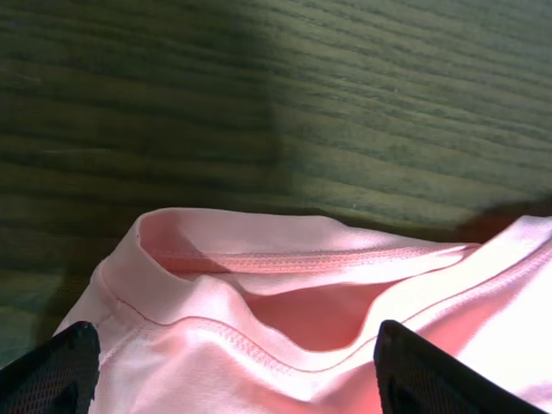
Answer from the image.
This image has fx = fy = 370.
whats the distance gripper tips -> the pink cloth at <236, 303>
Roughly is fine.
Around 3 cm
